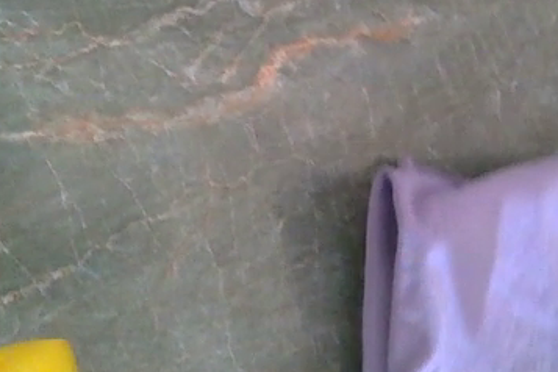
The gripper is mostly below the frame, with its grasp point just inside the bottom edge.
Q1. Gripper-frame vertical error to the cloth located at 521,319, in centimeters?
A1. down by 11.9 centimeters

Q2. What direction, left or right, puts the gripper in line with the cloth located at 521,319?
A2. right

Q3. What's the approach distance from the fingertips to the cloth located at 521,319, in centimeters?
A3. 14.4 centimeters

